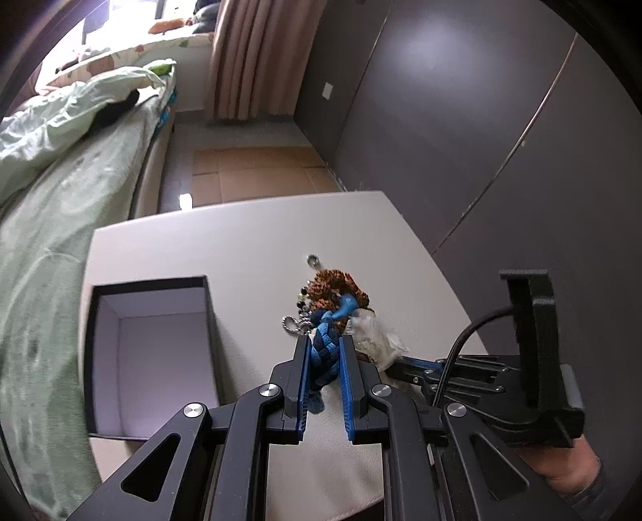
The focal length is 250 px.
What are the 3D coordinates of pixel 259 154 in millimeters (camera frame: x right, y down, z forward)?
(-329, -644, 1140)

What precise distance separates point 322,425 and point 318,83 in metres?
1.536

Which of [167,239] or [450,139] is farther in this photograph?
[450,139]

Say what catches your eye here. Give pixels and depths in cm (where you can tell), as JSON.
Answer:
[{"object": "blue braided bracelet", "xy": [326, 353]}, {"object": "white table", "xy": [241, 249], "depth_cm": 25.6}, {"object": "open black box", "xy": [149, 353], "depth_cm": 16.8}]

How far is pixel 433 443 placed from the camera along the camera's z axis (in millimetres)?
60

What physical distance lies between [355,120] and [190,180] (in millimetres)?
772

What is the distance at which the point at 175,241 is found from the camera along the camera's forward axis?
238 millimetres

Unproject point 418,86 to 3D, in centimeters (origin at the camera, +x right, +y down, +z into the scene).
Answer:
(31.2, -62.6, 57.6)

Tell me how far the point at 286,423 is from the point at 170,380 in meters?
0.151

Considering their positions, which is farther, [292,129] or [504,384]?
[292,129]

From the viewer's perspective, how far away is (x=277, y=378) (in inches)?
3.56

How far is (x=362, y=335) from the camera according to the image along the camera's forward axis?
0.182 m

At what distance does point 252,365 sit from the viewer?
0.636 feet

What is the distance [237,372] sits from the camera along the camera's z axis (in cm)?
18.7

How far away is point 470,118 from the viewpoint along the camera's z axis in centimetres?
47.0

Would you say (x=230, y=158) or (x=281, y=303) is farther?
(x=230, y=158)

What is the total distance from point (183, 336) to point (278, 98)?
160.4 centimetres

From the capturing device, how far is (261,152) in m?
1.162
